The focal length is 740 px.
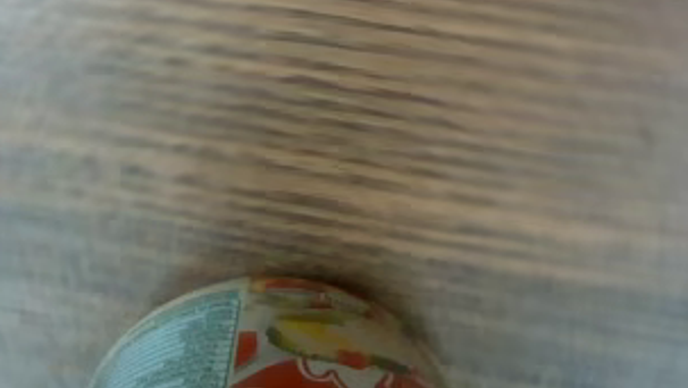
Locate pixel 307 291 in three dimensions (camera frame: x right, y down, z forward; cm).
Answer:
(-0.6, 1.5, 11.7)

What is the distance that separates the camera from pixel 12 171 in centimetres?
12.3

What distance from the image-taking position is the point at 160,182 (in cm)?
12.3

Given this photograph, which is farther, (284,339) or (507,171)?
(507,171)

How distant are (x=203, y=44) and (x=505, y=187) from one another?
54 millimetres

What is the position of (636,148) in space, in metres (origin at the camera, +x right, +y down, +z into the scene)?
(0.045, -0.007, 0.120)

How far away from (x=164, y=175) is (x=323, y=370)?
5.1 cm

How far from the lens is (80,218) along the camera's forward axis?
0.411 feet

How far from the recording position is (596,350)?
0.13 metres

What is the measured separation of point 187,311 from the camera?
0.366 ft

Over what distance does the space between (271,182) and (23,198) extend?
4.4 centimetres

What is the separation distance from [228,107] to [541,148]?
50 mm

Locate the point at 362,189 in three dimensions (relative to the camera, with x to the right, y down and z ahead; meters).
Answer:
(0.003, -0.001, 0.123)

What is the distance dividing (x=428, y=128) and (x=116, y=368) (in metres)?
0.06

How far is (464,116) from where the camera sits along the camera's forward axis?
0.391 feet

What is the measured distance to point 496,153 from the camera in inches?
4.76

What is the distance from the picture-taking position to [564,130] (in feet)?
0.39

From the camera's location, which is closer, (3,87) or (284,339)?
(284,339)

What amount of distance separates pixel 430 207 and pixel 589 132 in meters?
0.03

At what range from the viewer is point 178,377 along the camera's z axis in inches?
3.41

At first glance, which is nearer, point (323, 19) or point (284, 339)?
point (284, 339)
